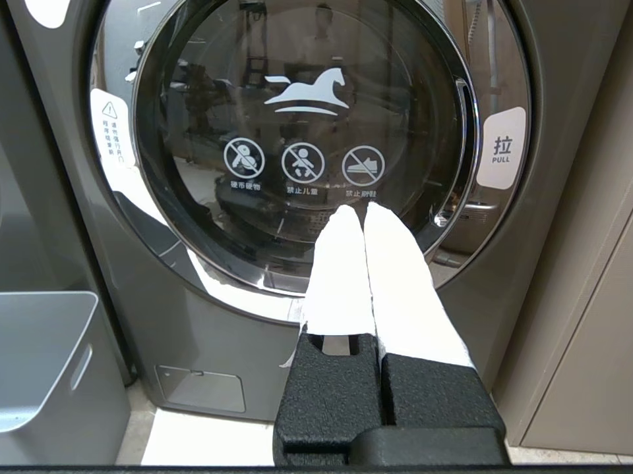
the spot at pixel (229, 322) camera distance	68.3cm
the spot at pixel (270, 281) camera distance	61.1cm
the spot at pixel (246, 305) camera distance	64.2cm
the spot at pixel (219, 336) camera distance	70.3cm
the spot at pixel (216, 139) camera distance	52.6cm
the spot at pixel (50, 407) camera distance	55.6cm
